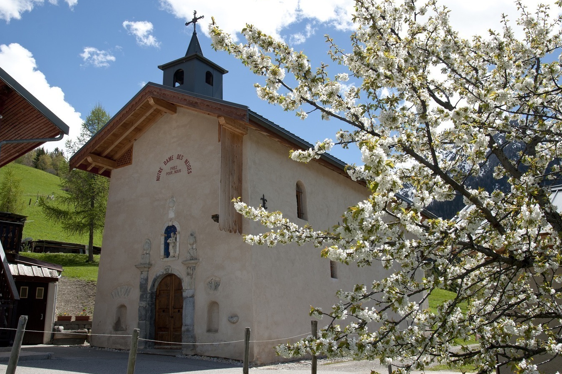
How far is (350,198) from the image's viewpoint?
17.3 meters

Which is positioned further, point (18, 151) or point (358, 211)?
point (18, 151)

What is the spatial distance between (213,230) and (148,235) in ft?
8.20

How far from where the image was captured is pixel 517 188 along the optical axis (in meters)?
4.77

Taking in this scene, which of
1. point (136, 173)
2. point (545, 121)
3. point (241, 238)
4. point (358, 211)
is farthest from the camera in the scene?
point (136, 173)

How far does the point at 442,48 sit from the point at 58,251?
30601 mm

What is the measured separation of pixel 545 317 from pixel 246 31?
4315mm

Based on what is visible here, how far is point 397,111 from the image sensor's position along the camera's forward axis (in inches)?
192

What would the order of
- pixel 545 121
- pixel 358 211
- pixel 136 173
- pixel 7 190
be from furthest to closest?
1. pixel 7 190
2. pixel 136 173
3. pixel 545 121
4. pixel 358 211

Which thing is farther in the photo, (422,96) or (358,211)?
(422,96)

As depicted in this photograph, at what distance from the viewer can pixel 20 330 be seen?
4.88m

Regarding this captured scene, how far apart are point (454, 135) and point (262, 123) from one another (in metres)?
7.32

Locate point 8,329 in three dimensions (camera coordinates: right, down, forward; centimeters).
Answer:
(-574, 300, 983)

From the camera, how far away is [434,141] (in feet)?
18.2

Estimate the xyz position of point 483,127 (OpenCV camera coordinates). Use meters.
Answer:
(2.15, -0.64, 5.04)

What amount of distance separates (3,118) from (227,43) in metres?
9.21

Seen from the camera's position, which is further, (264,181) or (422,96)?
(264,181)

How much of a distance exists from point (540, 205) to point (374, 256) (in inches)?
80.3

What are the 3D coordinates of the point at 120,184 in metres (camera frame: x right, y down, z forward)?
(-5.22, -0.08, 15.16)

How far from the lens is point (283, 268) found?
12486 millimetres

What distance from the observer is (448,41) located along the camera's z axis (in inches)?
242

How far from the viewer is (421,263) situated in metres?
4.59

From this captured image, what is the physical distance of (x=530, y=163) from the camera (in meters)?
5.38
